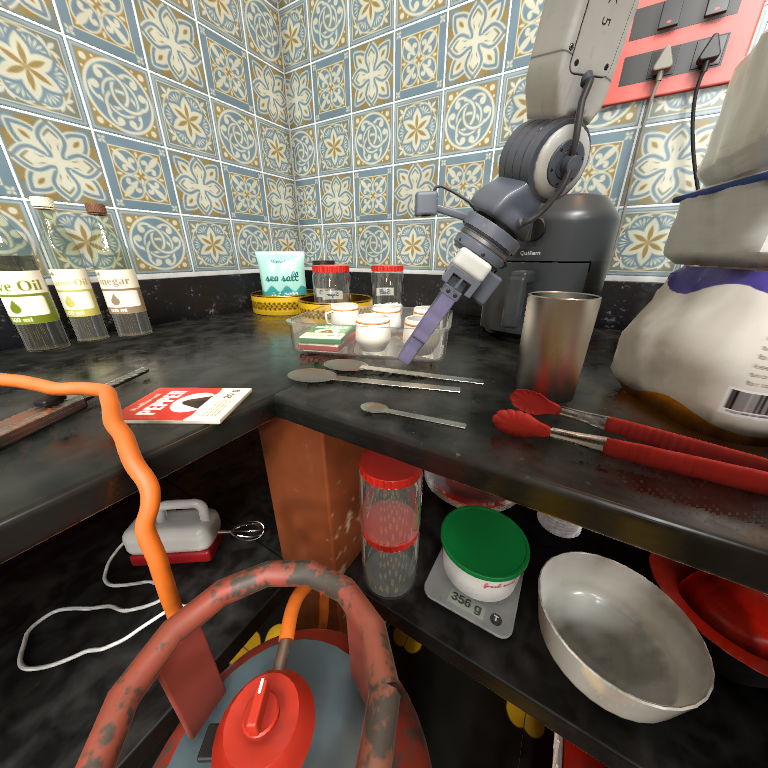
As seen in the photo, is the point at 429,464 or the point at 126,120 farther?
the point at 126,120

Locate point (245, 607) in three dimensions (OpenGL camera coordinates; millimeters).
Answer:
(-252, -407, -559)

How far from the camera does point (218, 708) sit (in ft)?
1.04

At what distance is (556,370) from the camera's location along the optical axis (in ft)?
1.23

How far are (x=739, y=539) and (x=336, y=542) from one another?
49.6 cm

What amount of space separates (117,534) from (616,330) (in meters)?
1.29

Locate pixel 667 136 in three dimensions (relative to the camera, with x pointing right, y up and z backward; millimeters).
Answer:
(590, 515, -638)

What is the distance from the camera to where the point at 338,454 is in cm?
48.9

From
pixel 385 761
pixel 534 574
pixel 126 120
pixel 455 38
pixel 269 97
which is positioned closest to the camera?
pixel 385 761

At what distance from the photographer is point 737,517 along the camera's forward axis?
22.4cm

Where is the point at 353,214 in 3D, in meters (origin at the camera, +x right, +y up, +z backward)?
(-0.105, 0.585, -1.059)

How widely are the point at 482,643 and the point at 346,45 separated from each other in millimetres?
1474

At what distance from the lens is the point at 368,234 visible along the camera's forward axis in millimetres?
1056

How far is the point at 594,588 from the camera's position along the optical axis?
51.9 cm

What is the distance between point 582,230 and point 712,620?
2.051ft

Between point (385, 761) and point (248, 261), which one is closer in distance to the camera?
point (385, 761)

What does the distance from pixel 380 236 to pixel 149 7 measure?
2.373 feet

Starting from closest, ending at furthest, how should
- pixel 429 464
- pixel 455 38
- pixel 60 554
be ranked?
pixel 429 464
pixel 60 554
pixel 455 38

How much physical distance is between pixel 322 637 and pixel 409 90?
1237mm

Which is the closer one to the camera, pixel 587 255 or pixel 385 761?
pixel 385 761

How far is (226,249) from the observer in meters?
0.97

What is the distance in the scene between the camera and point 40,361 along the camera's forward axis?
0.55 metres

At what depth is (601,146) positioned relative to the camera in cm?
69.2
